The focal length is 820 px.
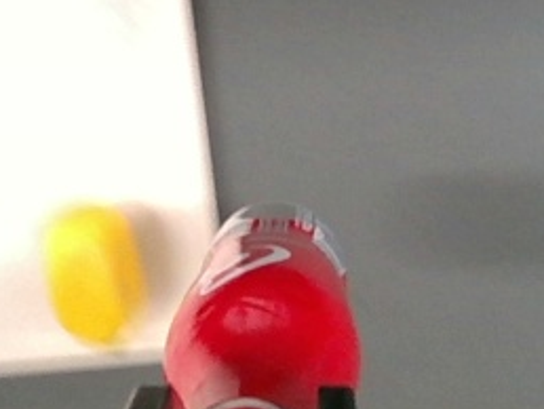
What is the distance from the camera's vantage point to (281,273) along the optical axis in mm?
207

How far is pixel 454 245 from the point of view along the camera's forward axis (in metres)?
0.456

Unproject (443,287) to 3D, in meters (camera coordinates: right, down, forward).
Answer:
(0.097, 0.047, 0.462)

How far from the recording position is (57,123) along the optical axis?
17.49 inches

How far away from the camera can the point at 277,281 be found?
20.3 cm

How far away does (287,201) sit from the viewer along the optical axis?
1.484 ft

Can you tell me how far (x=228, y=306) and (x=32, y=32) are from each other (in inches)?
11.38

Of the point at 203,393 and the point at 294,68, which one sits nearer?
the point at 203,393

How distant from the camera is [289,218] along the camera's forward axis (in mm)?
250

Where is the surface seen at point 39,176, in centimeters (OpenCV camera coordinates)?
(-12.9, -1.6, 45.2)

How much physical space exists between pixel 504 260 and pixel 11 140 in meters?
0.282

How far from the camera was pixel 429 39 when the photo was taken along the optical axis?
1.411 feet

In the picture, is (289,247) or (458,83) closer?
(289,247)

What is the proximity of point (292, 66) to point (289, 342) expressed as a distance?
265mm

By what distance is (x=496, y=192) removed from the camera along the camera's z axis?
449 mm

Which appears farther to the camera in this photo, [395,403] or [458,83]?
[395,403]

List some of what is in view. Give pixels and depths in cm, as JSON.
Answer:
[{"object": "bottle", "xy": [254, 374], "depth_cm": 18.8}]

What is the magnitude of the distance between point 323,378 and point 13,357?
329mm
